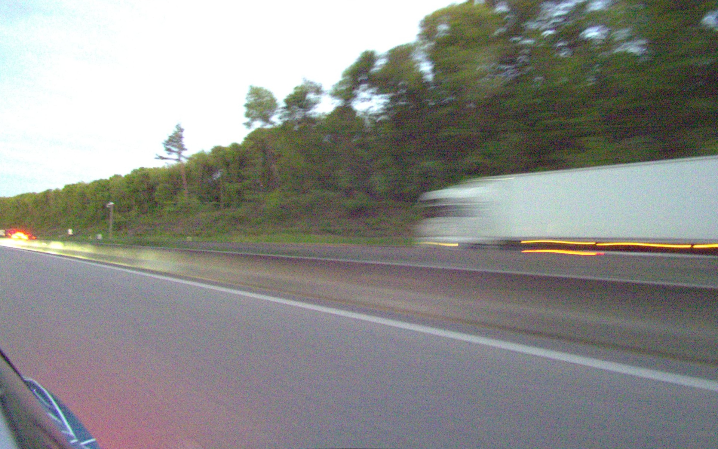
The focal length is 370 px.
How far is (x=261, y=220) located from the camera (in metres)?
55.2

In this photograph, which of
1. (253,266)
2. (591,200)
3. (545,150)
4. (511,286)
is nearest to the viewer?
(511,286)

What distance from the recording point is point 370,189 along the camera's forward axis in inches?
1927

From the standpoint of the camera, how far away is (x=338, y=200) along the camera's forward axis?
43836 mm

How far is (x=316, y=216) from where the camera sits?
158 feet

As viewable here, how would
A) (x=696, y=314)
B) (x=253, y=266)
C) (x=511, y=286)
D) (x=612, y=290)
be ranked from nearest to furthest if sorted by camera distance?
(x=696, y=314)
(x=612, y=290)
(x=511, y=286)
(x=253, y=266)

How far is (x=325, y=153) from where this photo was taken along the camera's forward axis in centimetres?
5492

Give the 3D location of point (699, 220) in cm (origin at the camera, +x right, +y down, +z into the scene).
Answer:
(1156, -8, 1248)

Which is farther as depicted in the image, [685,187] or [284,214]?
[284,214]

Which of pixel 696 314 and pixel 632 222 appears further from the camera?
pixel 632 222

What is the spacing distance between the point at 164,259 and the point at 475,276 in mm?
11573

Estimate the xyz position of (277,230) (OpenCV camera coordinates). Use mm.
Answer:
(-10011, 888, 49126)

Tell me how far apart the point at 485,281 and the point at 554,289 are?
3.11 feet

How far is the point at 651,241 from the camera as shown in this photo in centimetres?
1328

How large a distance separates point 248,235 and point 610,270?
48628mm

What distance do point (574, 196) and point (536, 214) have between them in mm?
1555

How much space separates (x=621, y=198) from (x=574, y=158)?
55.3 feet

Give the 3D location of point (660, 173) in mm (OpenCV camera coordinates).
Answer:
(10862, -1721, 13195)

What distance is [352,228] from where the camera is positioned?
40.6m

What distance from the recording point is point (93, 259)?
18664mm

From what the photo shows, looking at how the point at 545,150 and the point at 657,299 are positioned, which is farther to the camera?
the point at 545,150

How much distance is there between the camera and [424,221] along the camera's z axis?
120 feet

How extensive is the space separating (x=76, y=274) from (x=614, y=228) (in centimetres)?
1964
